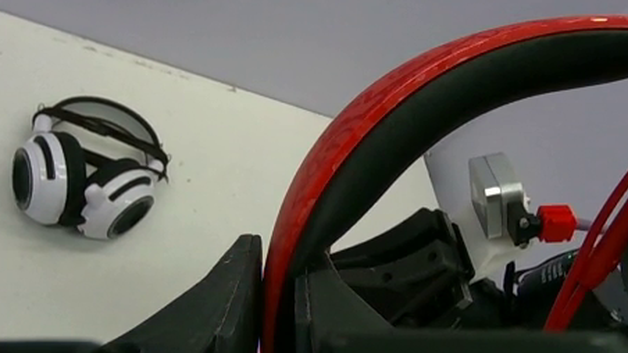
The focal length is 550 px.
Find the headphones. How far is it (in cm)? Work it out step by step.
Location: (103, 202)
Edge pixels: (28, 139), (153, 198)
Span in pixels = √((153 - 28)² + (198 - 139)²) = 138 px
Physical span ≈ 14.2 cm
Depth = focal length · physical span / span in pixels = 550 · 14.2 / 138 = 56.6 cm
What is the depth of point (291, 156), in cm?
89.4
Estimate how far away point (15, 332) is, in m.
0.530
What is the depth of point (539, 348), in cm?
3.4
